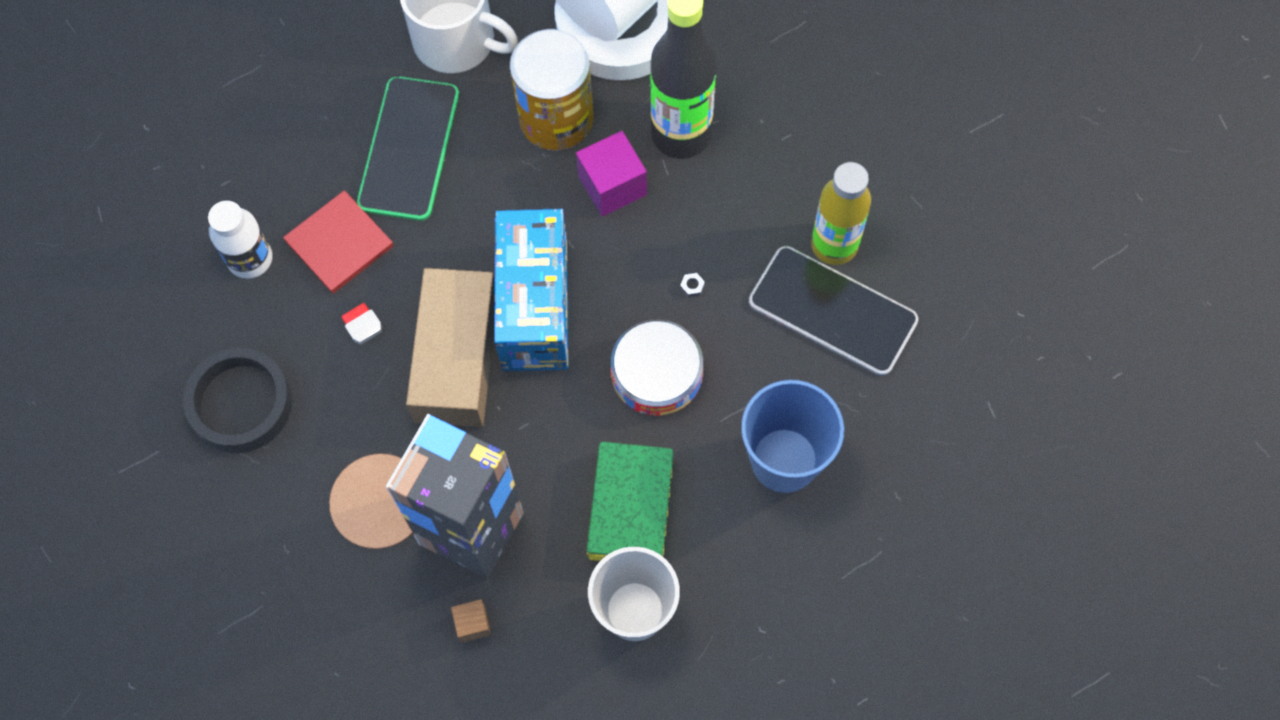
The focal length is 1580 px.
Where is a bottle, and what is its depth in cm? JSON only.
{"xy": [682, 83], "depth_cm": 143.2}
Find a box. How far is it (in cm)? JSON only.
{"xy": [452, 347], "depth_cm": 144.0}
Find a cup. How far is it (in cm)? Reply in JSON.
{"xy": [633, 592], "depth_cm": 140.8}
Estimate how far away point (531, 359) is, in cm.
145.9
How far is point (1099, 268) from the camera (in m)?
1.52
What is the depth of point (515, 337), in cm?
141.7
